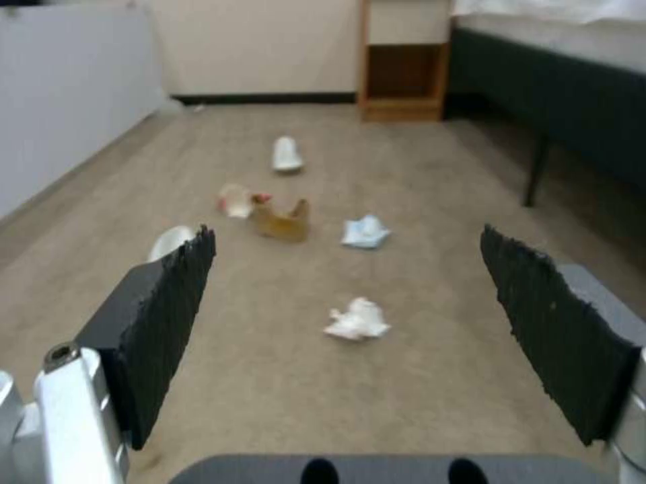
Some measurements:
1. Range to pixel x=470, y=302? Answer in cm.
71.2cm.
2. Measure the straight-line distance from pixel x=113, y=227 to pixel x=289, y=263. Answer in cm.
54.7cm.
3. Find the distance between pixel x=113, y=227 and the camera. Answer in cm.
95.0cm.
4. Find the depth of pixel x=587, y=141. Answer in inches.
30.8in.
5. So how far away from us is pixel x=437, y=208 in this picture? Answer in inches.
39.7in.
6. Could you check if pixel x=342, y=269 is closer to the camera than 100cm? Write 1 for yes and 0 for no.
1
